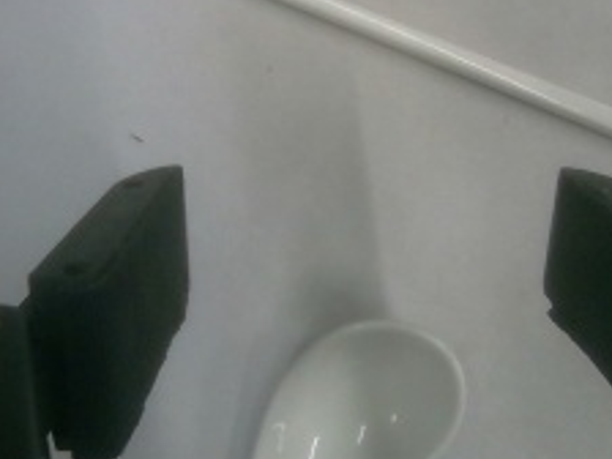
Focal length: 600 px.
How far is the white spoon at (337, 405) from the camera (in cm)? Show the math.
Real span ≈ 5.0 cm
Edges: (269, 405), (463, 405)
Span in the image = 463 - 269 = 194 px
Depth = focal length * real span / span in the image = 600 * 5.0 / 194 = 15.5 cm
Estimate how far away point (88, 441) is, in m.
0.070
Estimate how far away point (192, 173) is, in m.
0.149
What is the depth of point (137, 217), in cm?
8.0
